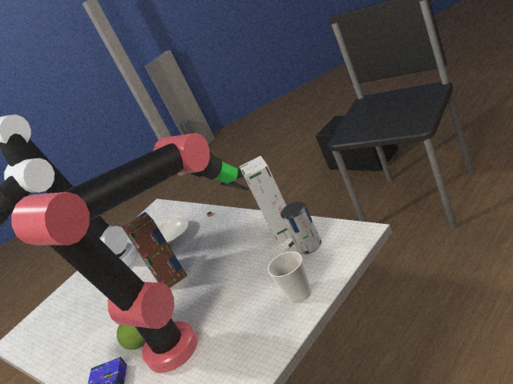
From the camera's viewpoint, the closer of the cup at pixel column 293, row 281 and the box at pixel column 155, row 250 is the cup.
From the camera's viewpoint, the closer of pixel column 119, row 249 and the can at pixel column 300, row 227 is the can at pixel column 300, row 227.
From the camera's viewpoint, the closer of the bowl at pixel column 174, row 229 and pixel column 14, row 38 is the bowl at pixel column 174, row 229.
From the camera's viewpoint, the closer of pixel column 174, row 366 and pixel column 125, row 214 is pixel column 174, row 366.
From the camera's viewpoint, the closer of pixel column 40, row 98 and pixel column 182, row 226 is pixel column 182, row 226.
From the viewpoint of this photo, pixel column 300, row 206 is 145 cm away.
